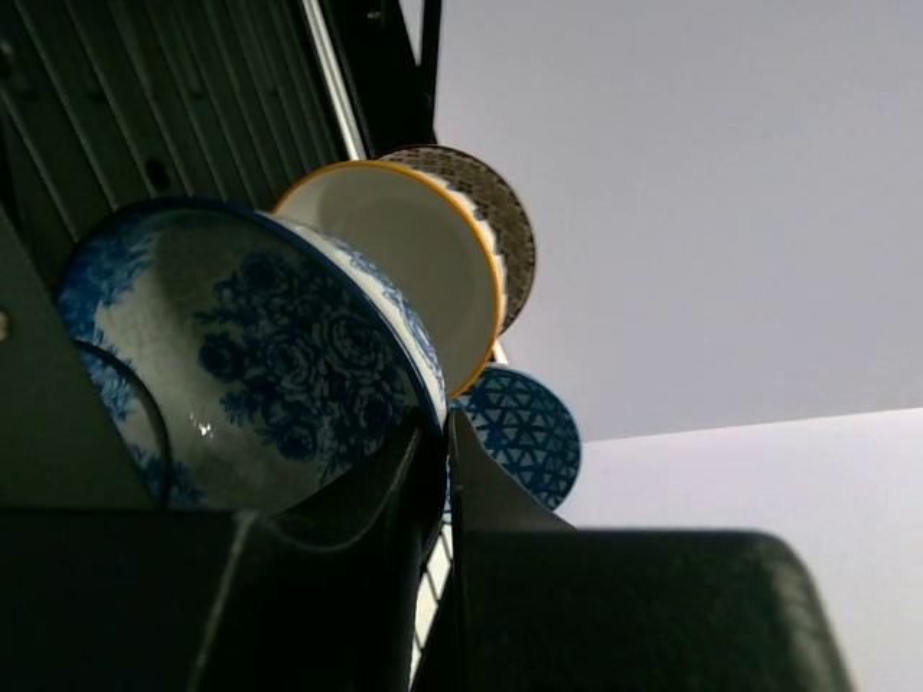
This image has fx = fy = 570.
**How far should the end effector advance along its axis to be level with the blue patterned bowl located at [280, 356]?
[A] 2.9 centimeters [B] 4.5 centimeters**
[A]

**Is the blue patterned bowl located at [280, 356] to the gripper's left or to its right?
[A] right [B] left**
[B]

